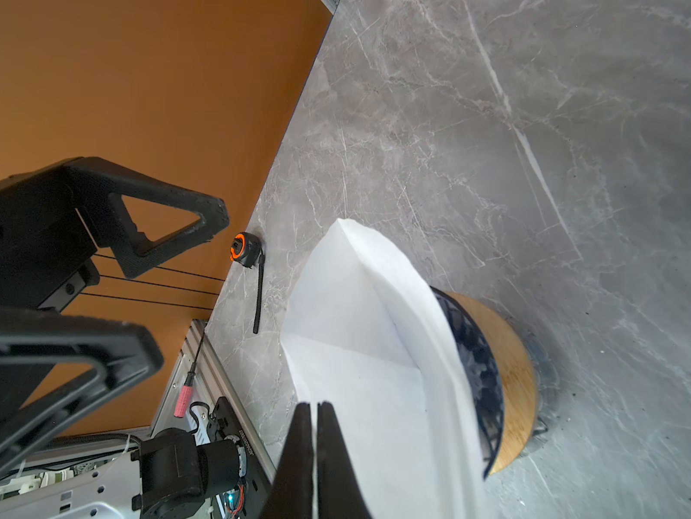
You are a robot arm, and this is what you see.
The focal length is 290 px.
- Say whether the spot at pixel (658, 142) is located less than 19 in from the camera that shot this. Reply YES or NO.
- YES
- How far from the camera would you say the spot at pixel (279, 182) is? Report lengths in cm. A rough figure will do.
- 54 cm
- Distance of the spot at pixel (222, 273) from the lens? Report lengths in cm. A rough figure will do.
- 65 cm
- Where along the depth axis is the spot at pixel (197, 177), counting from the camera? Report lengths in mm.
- 537 mm
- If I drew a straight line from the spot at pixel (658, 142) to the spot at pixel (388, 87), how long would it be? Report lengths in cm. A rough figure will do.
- 29 cm
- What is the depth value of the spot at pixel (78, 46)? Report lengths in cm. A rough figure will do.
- 38 cm
